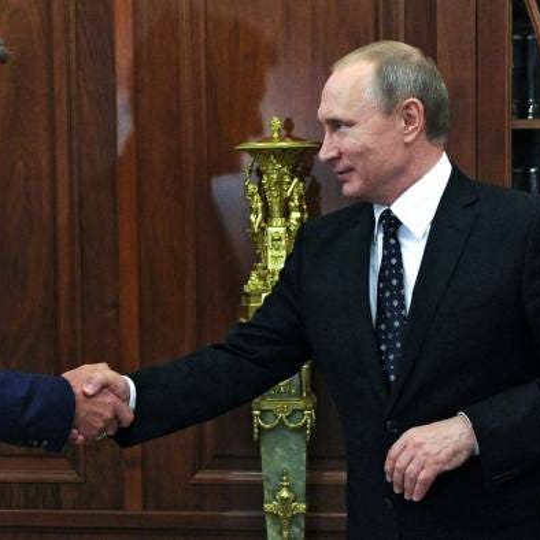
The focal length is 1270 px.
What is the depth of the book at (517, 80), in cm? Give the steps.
Edge pixels: (518, 34), (518, 117)
True span ≈ 24.1 cm
Span in the image = 117 − 34 = 83 px
Distance from the camera = focal length × true span / span in the image = 1270 × 24.1 / 83 = 368.8 cm
